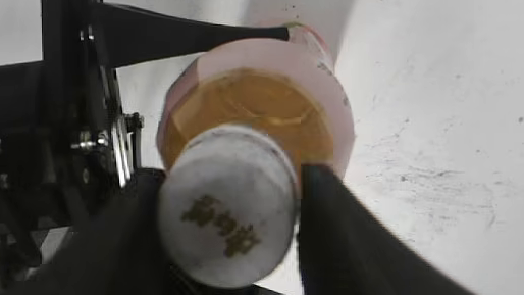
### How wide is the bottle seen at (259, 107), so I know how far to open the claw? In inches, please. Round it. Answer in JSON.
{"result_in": 2}

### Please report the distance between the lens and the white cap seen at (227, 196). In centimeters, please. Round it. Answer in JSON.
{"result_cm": 10}

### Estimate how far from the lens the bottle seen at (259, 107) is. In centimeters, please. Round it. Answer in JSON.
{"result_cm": 14}

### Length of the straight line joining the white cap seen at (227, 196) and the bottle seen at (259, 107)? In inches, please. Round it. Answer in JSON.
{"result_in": 2}

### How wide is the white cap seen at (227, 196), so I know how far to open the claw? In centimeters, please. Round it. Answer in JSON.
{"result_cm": 3}

